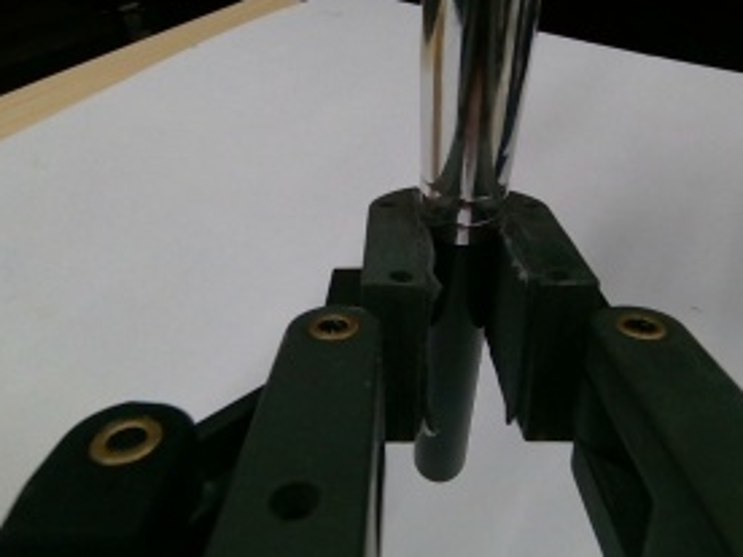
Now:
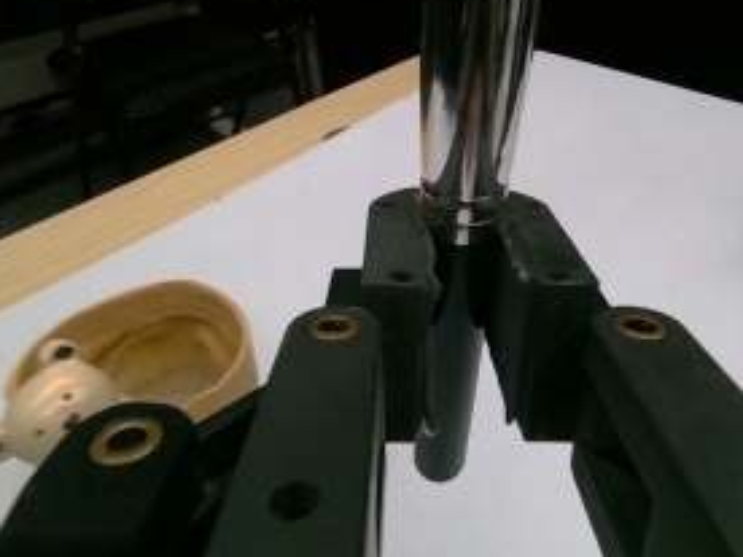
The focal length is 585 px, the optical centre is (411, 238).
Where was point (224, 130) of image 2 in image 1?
hidden
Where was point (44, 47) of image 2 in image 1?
out of view
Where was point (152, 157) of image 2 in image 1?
out of view
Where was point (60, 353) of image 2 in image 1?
out of view
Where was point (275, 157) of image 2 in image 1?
[26, 125]
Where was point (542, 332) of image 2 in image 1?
on the gripper
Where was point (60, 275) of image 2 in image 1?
out of view
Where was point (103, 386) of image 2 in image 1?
out of view
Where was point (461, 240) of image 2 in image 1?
moved
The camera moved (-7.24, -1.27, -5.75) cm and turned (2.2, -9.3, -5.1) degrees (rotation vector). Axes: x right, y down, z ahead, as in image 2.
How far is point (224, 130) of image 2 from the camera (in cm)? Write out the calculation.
Match in image 1: hidden, so can't triangulate
Estimated depth ~ 165.2 cm
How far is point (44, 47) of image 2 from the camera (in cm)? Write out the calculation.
Match in image 1: out of view, so can't triangulate
Estimated depth ~ 141.2 cm
